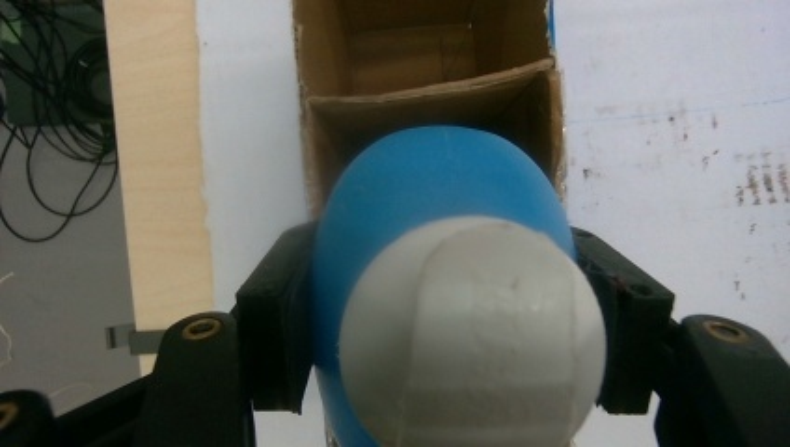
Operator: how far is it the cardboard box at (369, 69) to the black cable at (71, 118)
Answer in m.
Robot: Roughly 1.082 metres.
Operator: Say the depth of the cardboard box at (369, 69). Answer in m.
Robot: Roughly 0.315 metres.
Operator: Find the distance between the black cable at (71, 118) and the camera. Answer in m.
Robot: Roughly 1.023 metres.
